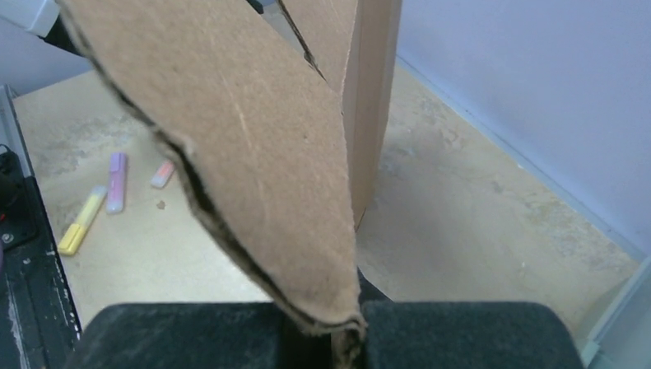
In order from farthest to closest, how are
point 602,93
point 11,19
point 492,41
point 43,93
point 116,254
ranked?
point 43,93 > point 492,41 > point 116,254 > point 602,93 > point 11,19

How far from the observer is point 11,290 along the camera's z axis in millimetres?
513

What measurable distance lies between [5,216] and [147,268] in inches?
9.89

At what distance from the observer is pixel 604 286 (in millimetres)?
496

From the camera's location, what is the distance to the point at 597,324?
363mm

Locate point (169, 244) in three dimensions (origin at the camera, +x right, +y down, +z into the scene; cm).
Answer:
(-23.6, 9.0, 55.1)

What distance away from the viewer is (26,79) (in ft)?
2.470

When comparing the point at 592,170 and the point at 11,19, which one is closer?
the point at 11,19

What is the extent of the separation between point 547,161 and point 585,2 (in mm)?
258

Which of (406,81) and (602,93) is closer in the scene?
(602,93)

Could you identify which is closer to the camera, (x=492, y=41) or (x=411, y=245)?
(x=411, y=245)

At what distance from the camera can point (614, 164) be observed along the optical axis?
0.515 metres

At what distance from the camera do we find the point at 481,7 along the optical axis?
57.8cm

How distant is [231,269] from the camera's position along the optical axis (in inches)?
20.72

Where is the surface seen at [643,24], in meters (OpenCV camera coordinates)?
(0.384, -0.194, 0.411)

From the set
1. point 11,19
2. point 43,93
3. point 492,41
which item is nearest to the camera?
point 11,19

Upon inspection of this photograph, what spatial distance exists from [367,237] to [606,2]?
442 millimetres

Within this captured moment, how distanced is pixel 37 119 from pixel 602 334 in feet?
3.103

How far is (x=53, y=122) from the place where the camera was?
0.693 metres

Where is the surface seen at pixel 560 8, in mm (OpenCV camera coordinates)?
(328, -245, 480)

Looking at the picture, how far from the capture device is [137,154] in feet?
2.120

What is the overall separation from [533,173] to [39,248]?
80.4cm

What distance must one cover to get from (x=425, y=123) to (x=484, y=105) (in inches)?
4.64
